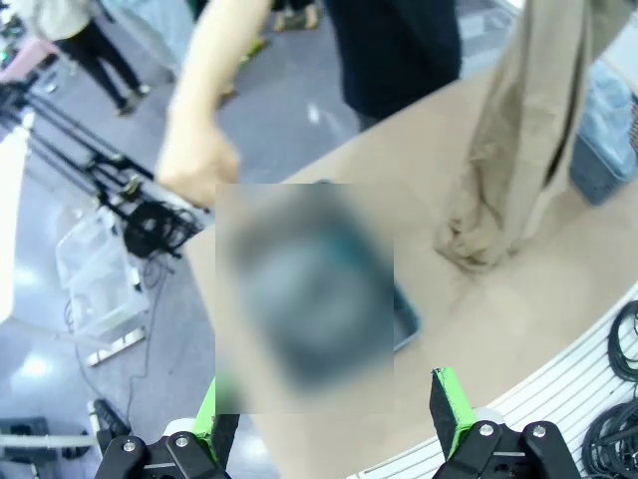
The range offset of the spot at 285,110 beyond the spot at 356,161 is 109 centimeters.
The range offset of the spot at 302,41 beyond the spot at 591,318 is 145 centimeters.
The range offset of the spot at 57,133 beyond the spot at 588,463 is 192 centimeters.
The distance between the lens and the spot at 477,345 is 57 centimeters.
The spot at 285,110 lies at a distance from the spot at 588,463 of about 190 centimeters.
